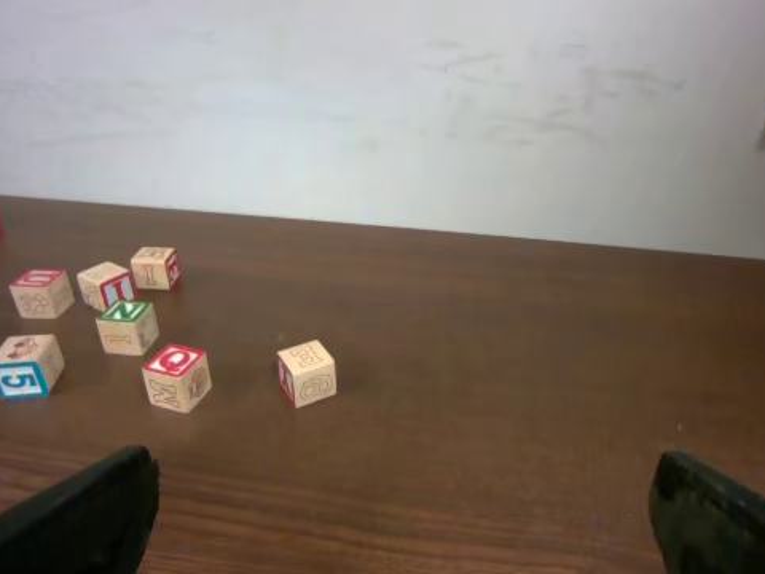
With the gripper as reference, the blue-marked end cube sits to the left.
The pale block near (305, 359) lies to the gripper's left.
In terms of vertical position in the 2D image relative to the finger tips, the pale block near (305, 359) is further up.
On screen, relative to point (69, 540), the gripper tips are higher.
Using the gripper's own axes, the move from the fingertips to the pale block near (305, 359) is 2.6 inches left, 4.7 inches down and 8.9 inches forward.
